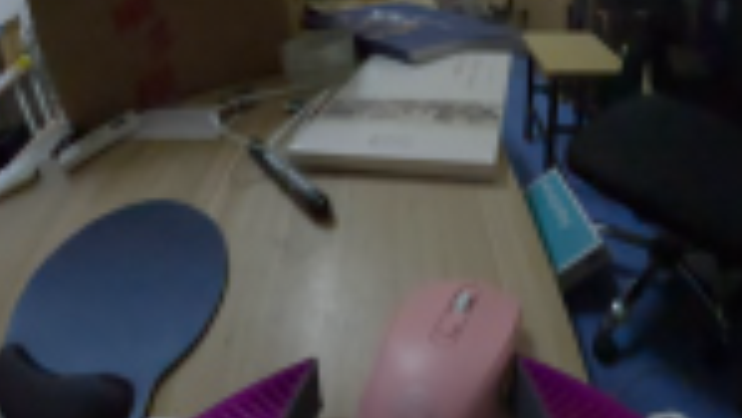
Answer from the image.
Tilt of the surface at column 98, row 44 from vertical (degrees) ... 2 deg
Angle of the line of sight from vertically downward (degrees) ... 52 deg
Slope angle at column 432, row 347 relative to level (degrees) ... 7 deg
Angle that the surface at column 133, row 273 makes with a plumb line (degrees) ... 90 deg
